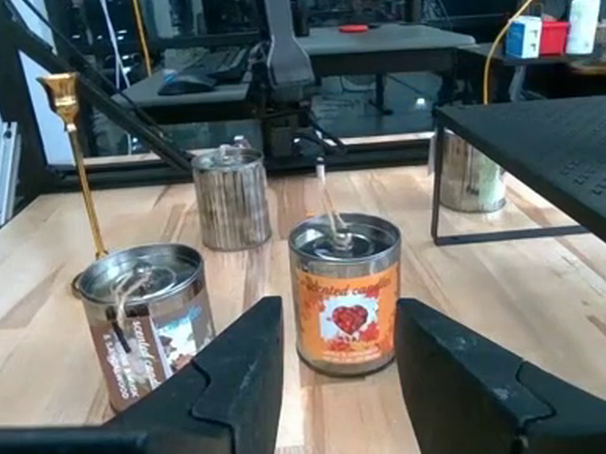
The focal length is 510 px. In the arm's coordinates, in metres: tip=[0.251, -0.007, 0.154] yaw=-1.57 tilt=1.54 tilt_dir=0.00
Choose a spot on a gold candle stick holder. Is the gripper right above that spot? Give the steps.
Gold candle stick holder: at (58, 82)
Where the gripper would land: below the image
Error right in the image ≈ -0.201 m
Error up in the image ≈ 0.329 m
Image right, in the arm's axes = (cos(yaw), sin(yaw)) = (cos(-1.57), sin(-1.57)) = (0.001, -1.000)
Image up, in the arm's axes = (-sin(yaw), cos(yaw)) = (1.000, 0.001)
Move = error right × image right + error up × image up = -0.201 × (0.001, -1.000) + 0.329 × (1.000, 0.001) = (0.329, 0.201) m
New position = tip + move = (0.251, -0.007) + (0.329, 0.201) = (0.580, 0.194) m
Length of the move = √(0.329² + 0.201²) = 0.386 m
Lined up (within 0.02 m)? 0.386 ≥ 0.02, so no
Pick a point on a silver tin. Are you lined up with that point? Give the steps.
Silver tin: at (149, 340)
Where the gripper would land: below the image
Error right in the image ≈ -0.102 m
Error up in the image ≈ 0.150 m
Image right, in the arm's axes = (cos(yaw), sin(yaw)) = (cos(-1.57), sin(-1.57)) = (0.001, -1.000)
Image up, in the arm's axes = (-sin(yaw), cos(yaw)) = (1.000, 0.001)
Move = error right × image right + error up × image up = -0.102 × (0.001, -1.000) + 0.150 × (1.000, 0.001) = (0.150, 0.102) m
New position = tip + move = (0.251, -0.007) + (0.150, 0.102) = (0.401, 0.095) m
Length of the move = √(0.150² + 0.102²) = 0.181 m
Lined up (within 0.02 m)? 0.181 ≥ 0.02, so no
